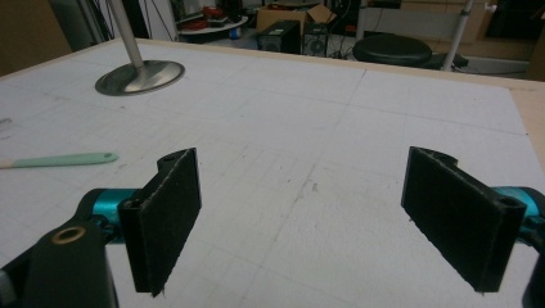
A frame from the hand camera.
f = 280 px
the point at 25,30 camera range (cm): 147.4
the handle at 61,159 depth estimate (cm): 29.8
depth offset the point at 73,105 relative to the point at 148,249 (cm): 34.3
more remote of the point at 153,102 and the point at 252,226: point at 153,102
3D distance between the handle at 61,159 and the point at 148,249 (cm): 30.5
